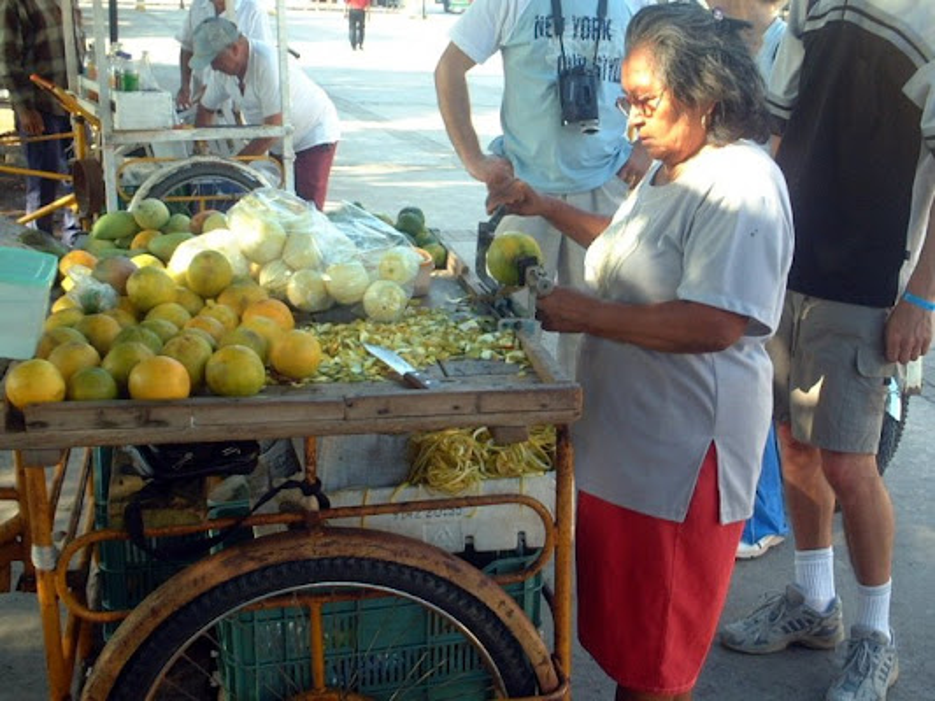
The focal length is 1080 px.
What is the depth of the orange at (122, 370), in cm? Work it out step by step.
Opposite edges: (150, 348), (118, 394)
True size ~ 9.7 cm
Size in pixels = sqrt((150 - 118)**2 + (394 - 348)**2) = 56 px
Depth = focal length * true size / size in pixels = 1080 * 9.7 / 56 = 187.1 cm
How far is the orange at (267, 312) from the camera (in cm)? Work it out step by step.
Opposite edges: (242, 314), (295, 322)
True size ~ 10.7 cm
Size in pixels = sqrt((295 - 242)**2 + (322 - 314)**2) = 54 px
Depth = focal length * true size / size in pixels = 1080 * 10.7 / 54 = 214.0 cm
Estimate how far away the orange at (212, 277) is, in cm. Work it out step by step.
Opposite edges: (209, 250), (209, 298)
True size ~ 10.3 cm
Size in pixels = 298 - 250 = 48 px
Depth = focal length * true size / size in pixels = 1080 * 10.3 / 48 = 231.8 cm
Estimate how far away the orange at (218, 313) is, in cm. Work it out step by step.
Opposite edges: (205, 303), (239, 323)
True size ~ 7.9 cm
Size in pixels = sqrt((239 - 205)**2 + (323 - 303)**2) = 39 px
Depth = focal length * true size / size in pixels = 1080 * 7.9 / 39 = 218.8 cm
